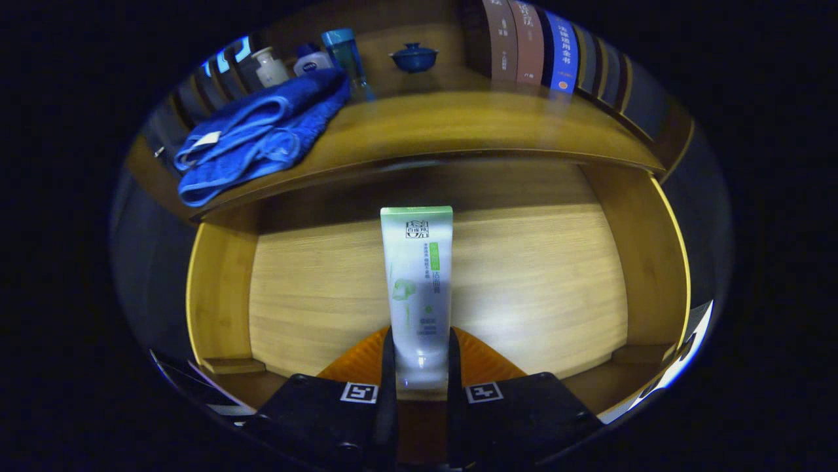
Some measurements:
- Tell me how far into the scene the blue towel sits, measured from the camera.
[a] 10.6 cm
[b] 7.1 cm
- a
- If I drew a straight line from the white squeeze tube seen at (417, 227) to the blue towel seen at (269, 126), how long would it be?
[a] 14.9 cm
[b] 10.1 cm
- a
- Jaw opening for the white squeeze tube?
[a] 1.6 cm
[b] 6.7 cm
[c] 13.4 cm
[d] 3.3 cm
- d
